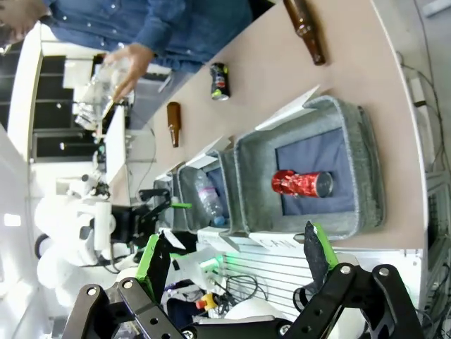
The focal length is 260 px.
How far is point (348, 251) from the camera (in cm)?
46.7
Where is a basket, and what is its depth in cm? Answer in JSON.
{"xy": [370, 170], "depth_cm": 36.4}
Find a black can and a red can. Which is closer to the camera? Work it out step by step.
Black can: pixel (220, 79), depth ≈ 73.5 cm
Red can: pixel (302, 182), depth ≈ 48.4 cm
Comparison: 48.4 < 73.5
Closer to the camera: red can
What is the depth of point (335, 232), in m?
0.398
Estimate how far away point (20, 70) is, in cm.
426.3
